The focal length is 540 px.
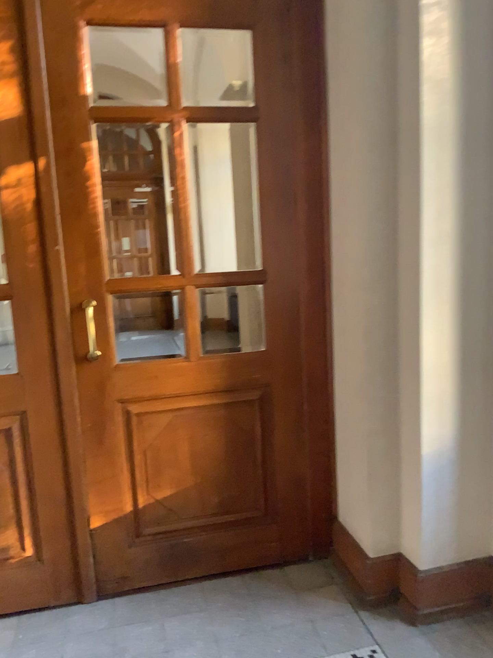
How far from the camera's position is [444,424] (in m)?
2.16

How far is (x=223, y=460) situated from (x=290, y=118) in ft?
5.17

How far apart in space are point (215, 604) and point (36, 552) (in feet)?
2.69

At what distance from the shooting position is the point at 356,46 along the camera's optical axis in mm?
2100

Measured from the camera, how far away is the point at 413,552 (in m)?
2.24

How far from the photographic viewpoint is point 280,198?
2.42 m

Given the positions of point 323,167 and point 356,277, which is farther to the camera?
point 323,167

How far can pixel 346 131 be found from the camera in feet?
7.29

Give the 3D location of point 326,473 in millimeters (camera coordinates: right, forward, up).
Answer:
(393, 2652, -735)

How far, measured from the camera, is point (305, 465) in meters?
2.63

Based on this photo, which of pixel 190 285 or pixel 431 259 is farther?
pixel 190 285

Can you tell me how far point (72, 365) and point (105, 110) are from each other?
1074mm

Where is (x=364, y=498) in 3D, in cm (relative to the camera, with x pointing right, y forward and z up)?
(51, 235, -76)

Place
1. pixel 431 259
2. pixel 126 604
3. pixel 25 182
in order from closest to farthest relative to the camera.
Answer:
pixel 431 259
pixel 25 182
pixel 126 604

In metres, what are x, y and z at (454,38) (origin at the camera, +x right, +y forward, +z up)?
(0.75, 1.95, 1.01)

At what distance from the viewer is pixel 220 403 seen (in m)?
2.51

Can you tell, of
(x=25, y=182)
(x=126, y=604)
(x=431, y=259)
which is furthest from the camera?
(x=126, y=604)

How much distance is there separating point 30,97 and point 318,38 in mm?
1216

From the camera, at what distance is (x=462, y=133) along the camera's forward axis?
2.02 m

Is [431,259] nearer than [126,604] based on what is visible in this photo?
Yes

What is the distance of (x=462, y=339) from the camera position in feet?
7.01

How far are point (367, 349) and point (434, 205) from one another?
61cm

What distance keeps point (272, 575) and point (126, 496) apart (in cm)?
79
